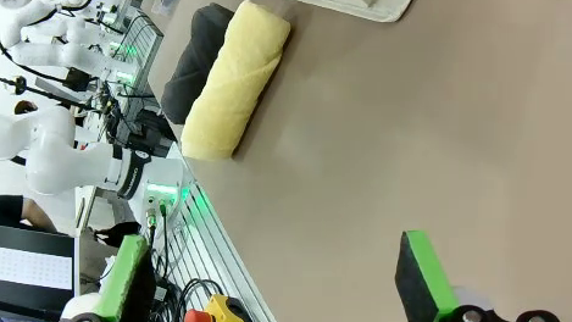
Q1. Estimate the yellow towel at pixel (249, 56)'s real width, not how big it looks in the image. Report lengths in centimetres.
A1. about 7.2 centimetres

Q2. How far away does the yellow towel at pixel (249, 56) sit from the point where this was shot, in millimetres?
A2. about 553 millimetres

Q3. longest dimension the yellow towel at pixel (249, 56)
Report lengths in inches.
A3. about 8.3 inches

